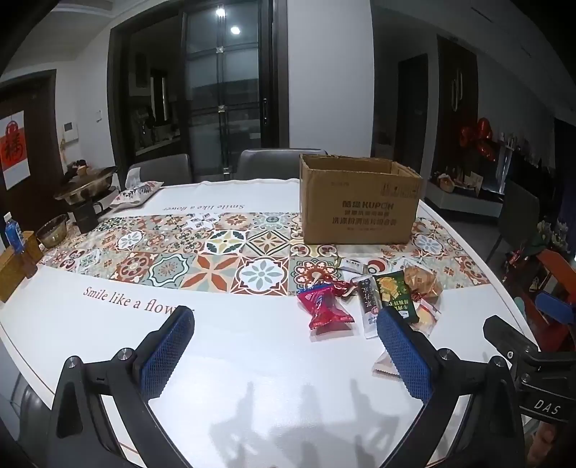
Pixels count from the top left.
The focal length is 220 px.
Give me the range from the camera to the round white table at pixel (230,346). 10.0 inches.
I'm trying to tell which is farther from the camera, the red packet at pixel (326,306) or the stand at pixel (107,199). The stand.
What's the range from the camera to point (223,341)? 10.2 inches.
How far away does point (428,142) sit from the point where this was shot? 83.7 inches.
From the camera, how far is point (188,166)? 35.9 inches.
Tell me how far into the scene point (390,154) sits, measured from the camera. 126.3 inches.
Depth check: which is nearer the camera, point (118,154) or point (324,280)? Point (324,280).
